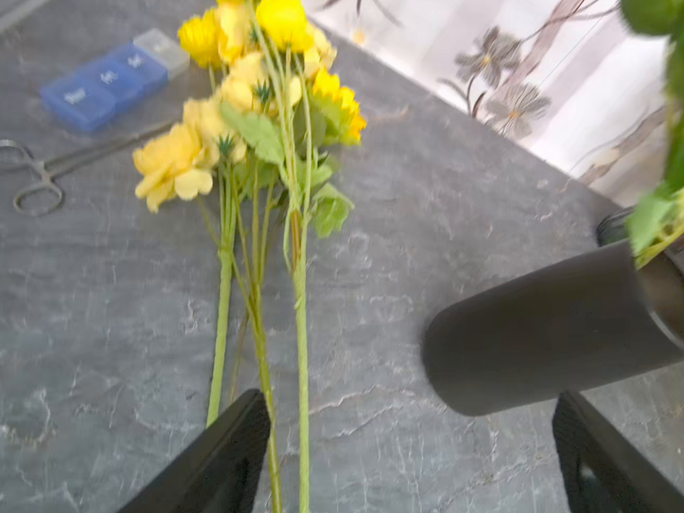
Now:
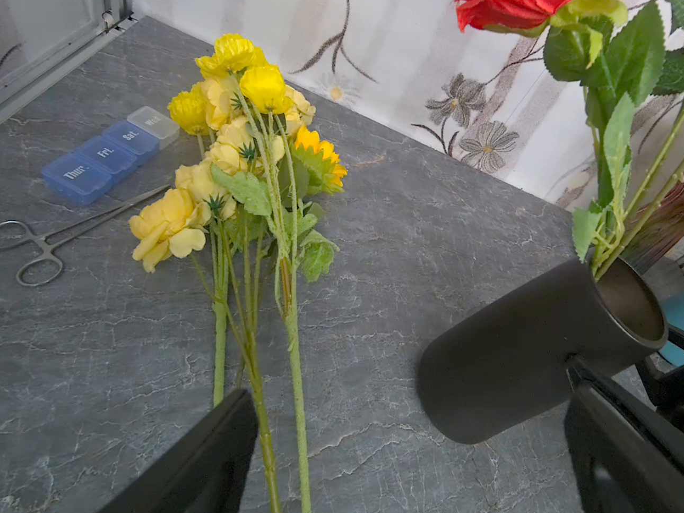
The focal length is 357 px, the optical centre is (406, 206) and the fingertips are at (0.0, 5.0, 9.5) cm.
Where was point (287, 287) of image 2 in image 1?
[297, 241]
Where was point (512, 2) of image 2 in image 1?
out of view
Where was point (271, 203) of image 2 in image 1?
[284, 149]
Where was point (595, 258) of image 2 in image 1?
[644, 249]
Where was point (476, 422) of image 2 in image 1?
[481, 396]
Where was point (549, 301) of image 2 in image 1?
[582, 289]
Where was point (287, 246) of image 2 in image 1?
[299, 198]
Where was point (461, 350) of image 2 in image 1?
[475, 325]
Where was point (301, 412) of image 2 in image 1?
[305, 369]
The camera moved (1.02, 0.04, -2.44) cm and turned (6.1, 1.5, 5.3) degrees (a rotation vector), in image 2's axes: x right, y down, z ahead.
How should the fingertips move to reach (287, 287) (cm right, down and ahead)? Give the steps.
Same point in image 1: (297, 241)
Lens distortion: small
Without the rotation = (297, 241) rotated by (-6.1, -1.5, -5.3) degrees = (290, 291)
Shift in y = 291 − 287 = 4 px, too small to triangulate
Estimated depth ≈ 29.2 cm
Right of the camera ≈ -9.7 cm
Down from the camera ≈ 6.2 cm
Offset = (right, down, depth) − fingertips = (-9.7, 6.2, 29.2) − (0.0, 5.0, 9.5) = (-9.7, 1.2, 19.7) cm
Between the fingers? no
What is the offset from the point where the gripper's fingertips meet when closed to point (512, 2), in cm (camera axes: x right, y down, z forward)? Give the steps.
Same point in image 1: out of view, so can't triangulate
Estimated depth ≈ 16.5 cm
Right of the camera ≈ 4.9 cm
Down from the camera ≈ -8.8 cm
Offset = (right, down, depth) − fingertips = (4.9, -8.8, 16.5) − (0.0, 5.0, 9.5) = (4.9, -13.8, 7.0) cm
Between the fingers? no
